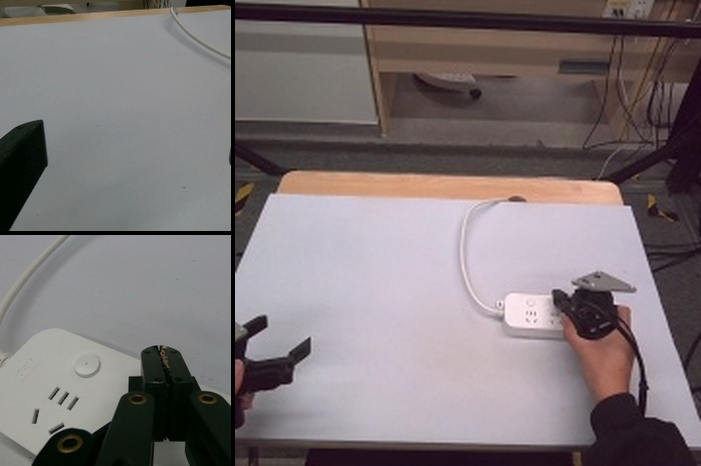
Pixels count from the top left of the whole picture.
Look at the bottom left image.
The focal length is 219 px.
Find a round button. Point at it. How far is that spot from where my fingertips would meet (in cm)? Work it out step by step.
Where the fingertips would meet: at (156, 368), depth ≈ 11.2 cm
Round button: at (86, 366), depth ≈ 11.8 cm
Forward = object depth - fingertip depth = 11.8 - 11.2 = 0.6 cm
Right of the fingertips ≈ -3.7 cm
Down from the fingertips ≈ -0.1 cm
Straight-line distance = sqrt(forward^2 + right^2 + down^2) = sqrt(0.6^2 + (-3.7)^2 + (-0.1)^2) = 3.7 cm
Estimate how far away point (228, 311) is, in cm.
18.4
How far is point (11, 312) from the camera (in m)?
0.195
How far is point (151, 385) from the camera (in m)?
0.077
